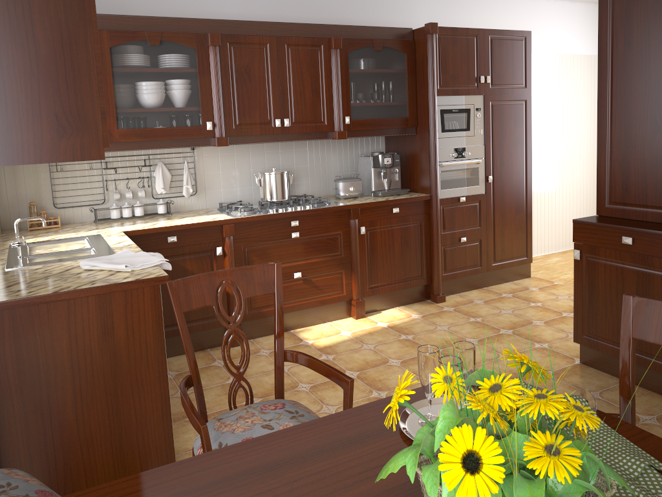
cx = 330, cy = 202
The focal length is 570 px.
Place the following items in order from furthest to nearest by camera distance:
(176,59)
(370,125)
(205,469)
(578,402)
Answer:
(370,125) → (176,59) → (205,469) → (578,402)

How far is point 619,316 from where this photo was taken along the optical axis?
2799 mm

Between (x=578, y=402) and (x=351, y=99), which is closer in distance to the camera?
(x=578, y=402)

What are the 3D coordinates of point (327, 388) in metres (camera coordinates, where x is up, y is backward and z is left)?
(-0.96, -2.95, 0.02)

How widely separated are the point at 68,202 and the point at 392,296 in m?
2.30

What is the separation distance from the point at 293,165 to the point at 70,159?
245 cm

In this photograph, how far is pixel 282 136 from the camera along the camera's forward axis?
3.80 meters

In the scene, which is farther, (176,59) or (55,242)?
(176,59)

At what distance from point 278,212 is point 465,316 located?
149 cm

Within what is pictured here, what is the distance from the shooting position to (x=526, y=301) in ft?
13.8

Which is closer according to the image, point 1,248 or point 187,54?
point 1,248

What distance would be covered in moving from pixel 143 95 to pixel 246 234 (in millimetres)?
1037

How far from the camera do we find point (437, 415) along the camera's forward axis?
1.12 meters

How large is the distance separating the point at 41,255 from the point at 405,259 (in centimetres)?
245

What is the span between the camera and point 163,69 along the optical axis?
11.1ft

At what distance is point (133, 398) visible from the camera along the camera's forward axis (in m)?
2.13

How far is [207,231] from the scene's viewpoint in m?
3.48

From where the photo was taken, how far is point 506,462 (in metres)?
0.73

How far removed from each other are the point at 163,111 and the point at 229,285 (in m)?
2.07

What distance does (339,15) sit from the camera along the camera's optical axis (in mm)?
4411

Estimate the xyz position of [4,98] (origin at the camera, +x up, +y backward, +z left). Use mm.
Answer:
(342, -1868, 1066)

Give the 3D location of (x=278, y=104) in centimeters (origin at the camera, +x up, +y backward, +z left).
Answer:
(64, -375, 35)

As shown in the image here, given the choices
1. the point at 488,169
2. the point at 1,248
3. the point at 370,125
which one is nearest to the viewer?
the point at 1,248
